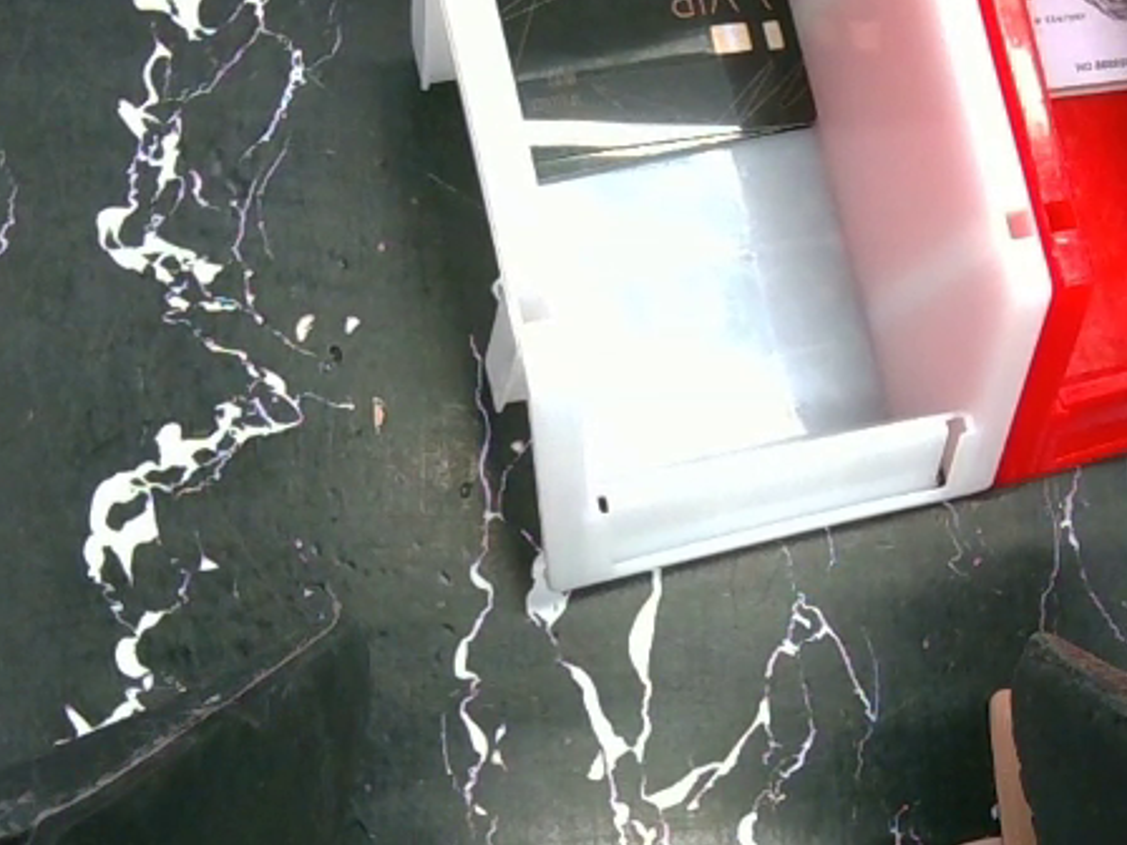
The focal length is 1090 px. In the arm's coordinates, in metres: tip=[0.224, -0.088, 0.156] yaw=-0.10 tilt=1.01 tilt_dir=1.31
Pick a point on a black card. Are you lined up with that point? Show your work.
Black card: pixel (655, 41)
Going straight down, the gripper lands at: (550, 646)
Error right in the picture ≈ 0.025 m
Error up in the picture ≈ 0.169 m
Picture right, in the arm's axes = (cos(yaw), sin(yaw)) = (cos(-0.10), sin(-0.10)) = (0.995, -0.100)
Picture up, in the arm's axes = (-sin(yaw), cos(yaw)) = (0.100, 0.995)
Move = error right × picture right + error up × picture up = 0.025 × (0.995, -0.100) + 0.169 × (0.100, 0.995) = (0.042, 0.166) m
Target = tip + move = (0.224, -0.088) + (0.042, 0.166) = (0.266, 0.078) m
Distance to move = √(0.042² + 0.166²) = 0.171 m
Lined up (within 0.02 m)? 0.171 ≥ 0.02, so no
